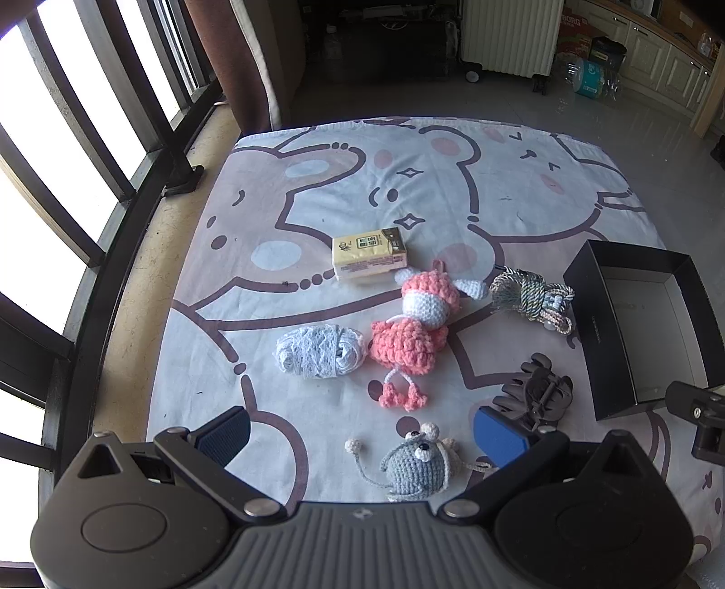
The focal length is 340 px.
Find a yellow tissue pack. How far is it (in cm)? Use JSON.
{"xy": [369, 258], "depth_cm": 33.3}
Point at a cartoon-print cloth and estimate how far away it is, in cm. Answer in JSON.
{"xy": [317, 190], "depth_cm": 43.6}
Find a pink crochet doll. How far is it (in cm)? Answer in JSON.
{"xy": [415, 335], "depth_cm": 28.3}
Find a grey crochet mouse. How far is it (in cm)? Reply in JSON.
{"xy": [418, 466], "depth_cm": 23.4}
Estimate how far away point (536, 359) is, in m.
0.288
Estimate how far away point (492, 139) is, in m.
0.466
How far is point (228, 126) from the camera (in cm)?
68.1
